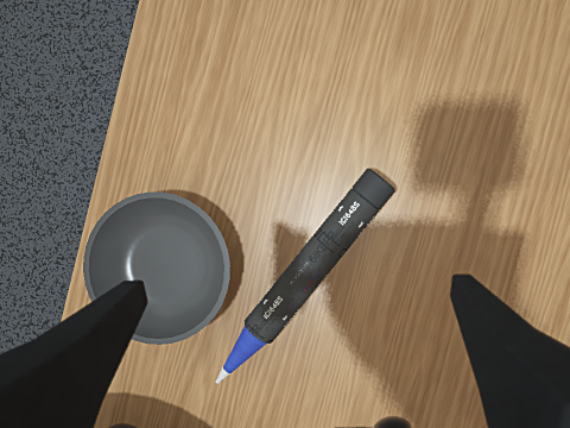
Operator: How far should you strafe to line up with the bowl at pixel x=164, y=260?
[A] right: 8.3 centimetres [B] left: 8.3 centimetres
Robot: B
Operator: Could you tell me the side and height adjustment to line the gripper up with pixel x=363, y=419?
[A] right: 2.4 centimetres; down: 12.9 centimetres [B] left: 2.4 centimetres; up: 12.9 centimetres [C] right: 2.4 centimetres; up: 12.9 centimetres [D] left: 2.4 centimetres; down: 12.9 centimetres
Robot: A
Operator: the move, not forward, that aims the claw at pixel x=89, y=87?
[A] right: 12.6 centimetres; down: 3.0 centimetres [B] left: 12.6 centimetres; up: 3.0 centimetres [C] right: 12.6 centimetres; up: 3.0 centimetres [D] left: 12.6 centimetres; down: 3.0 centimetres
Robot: B
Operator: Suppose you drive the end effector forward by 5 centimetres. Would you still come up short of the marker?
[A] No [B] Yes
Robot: B
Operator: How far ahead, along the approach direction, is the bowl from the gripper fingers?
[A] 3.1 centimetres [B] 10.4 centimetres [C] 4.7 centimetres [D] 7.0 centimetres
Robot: B
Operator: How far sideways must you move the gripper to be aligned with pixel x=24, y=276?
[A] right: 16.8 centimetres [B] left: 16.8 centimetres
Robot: B
